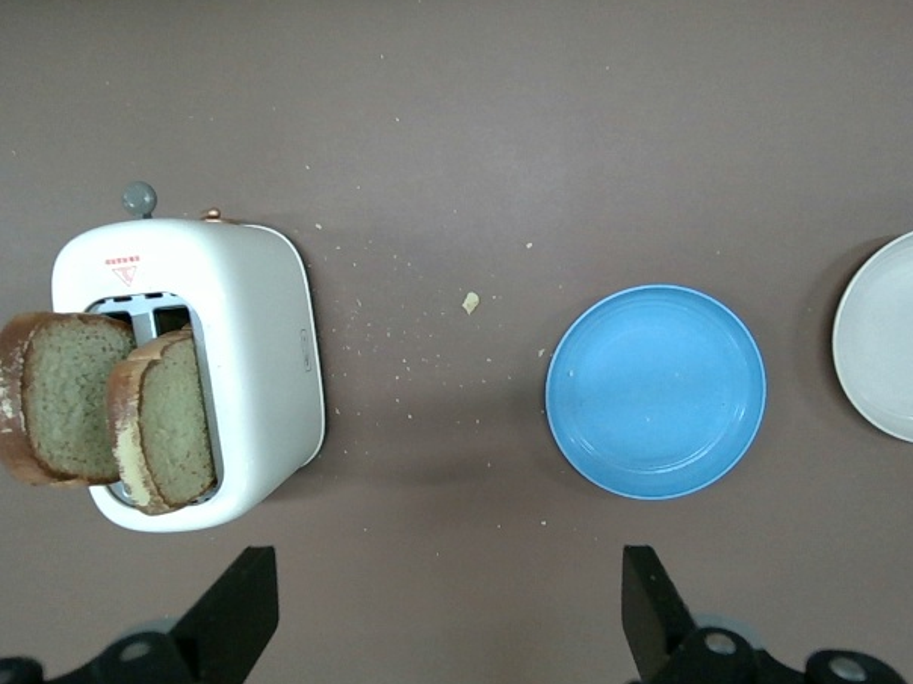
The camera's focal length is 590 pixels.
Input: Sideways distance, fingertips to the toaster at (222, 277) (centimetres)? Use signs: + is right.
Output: -17.2
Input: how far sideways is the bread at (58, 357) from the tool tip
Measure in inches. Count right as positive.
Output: -9.6
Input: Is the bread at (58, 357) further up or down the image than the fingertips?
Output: up
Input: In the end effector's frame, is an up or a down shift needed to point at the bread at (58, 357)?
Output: up
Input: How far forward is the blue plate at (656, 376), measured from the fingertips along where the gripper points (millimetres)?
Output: 384
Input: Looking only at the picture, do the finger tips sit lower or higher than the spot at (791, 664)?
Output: higher
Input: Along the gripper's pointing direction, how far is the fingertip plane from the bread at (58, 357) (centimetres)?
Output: 18.2
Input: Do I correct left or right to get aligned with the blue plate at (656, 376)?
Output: right
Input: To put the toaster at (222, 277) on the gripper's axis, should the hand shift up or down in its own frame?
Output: up
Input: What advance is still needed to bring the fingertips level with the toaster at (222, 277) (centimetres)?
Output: 24.4
